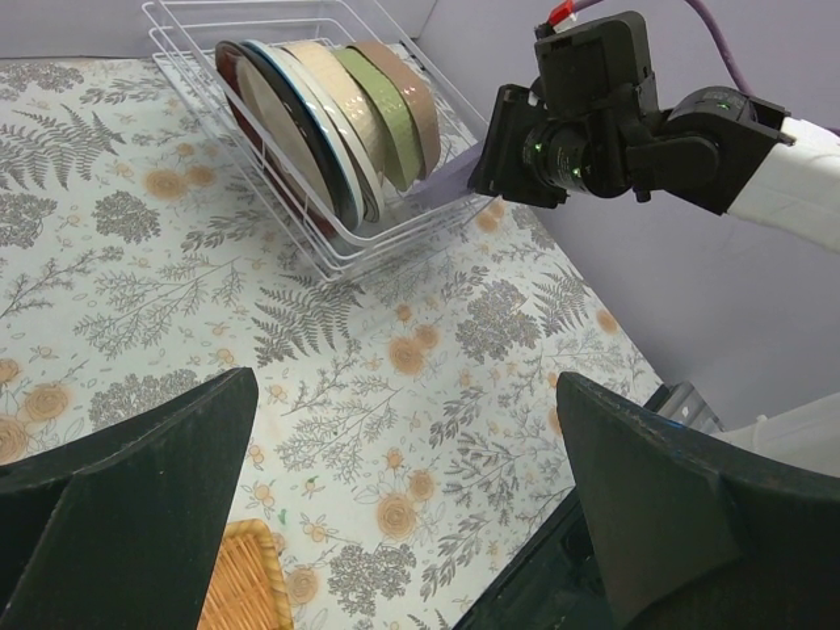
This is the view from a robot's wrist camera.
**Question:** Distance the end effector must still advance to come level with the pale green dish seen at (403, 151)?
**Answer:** 37.1 cm more.

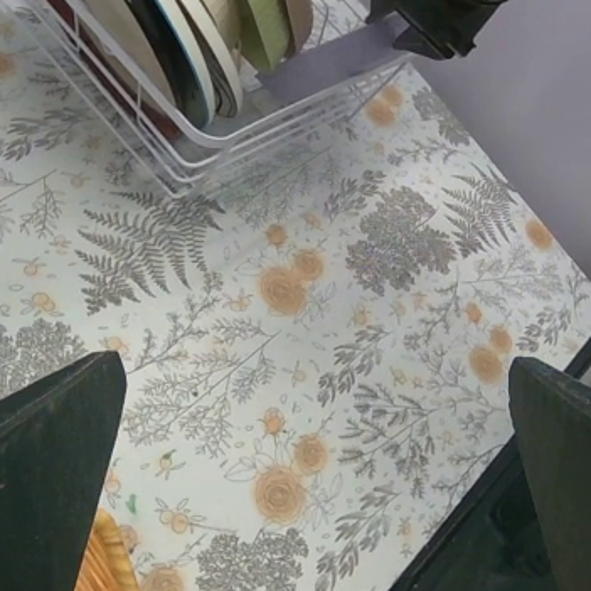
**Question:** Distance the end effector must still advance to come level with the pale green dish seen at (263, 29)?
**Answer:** 38.4 cm more.

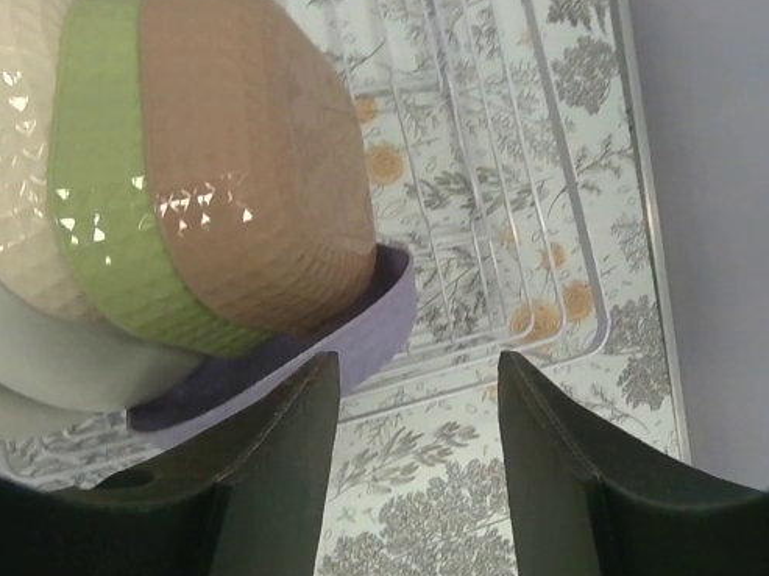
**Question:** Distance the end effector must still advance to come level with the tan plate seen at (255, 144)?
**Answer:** 8.8 cm more.

